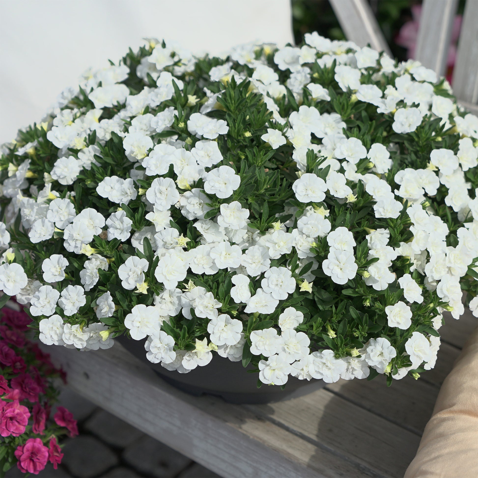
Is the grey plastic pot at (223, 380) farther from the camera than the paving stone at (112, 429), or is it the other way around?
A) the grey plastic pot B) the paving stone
B
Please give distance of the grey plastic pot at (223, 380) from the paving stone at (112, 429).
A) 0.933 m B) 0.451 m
B
